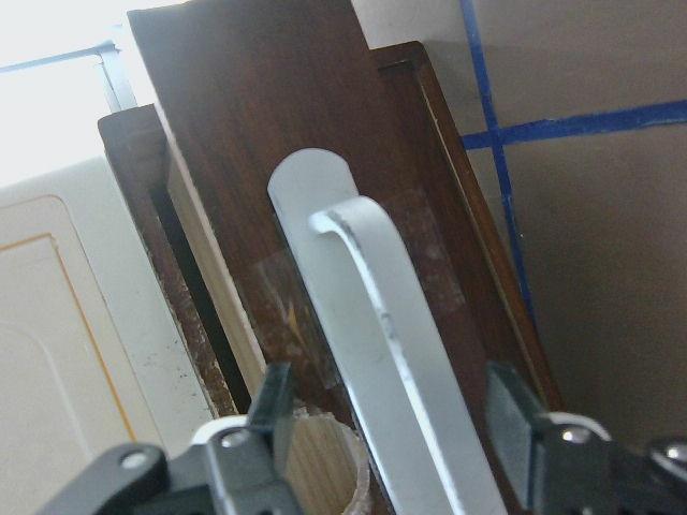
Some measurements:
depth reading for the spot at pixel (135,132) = 266 millimetres
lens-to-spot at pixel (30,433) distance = 239 millimetres
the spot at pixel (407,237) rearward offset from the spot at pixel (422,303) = 37 millimetres
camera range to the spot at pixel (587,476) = 84 millimetres
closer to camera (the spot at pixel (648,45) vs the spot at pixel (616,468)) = The spot at pixel (616,468)
